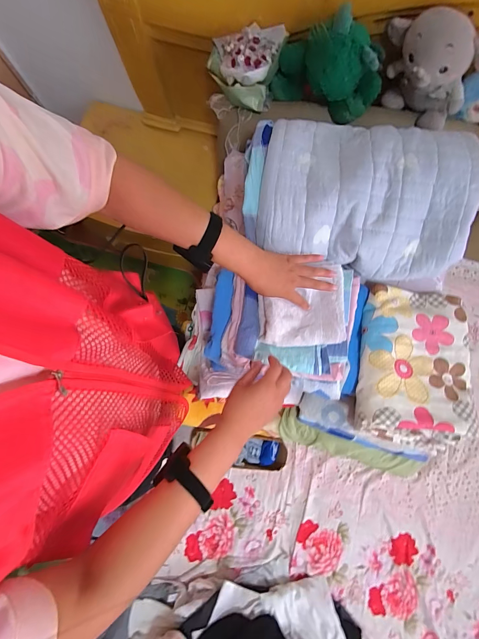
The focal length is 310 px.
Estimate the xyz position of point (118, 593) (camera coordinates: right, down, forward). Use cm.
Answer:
(-12.4, 28.4, 31.3)

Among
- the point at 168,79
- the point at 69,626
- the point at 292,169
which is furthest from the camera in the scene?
the point at 168,79

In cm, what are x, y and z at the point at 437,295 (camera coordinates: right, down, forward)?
(45.3, -5.3, 67.4)

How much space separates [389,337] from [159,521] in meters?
0.529

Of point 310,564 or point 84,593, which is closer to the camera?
point 84,593

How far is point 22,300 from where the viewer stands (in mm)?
265

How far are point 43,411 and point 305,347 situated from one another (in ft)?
1.458

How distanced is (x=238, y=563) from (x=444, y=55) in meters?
1.287

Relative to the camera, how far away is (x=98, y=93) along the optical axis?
1.093m

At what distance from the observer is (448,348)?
0.632 metres

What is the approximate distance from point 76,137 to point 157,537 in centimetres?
45.2

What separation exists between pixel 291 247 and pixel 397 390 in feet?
1.152

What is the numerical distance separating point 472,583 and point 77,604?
42.69 inches

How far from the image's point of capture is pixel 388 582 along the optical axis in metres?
0.828

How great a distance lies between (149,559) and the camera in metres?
0.341

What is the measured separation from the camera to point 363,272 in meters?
0.653

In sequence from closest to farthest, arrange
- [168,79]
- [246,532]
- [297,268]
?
[297,268]
[246,532]
[168,79]

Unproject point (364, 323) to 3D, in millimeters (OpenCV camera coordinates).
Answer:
(278, 10, 663)

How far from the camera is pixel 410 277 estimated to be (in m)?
0.627

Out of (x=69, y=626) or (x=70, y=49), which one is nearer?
(x=69, y=626)

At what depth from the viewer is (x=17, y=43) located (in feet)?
3.241

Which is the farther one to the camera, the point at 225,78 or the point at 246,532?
the point at 246,532

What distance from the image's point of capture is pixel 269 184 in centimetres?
61.0
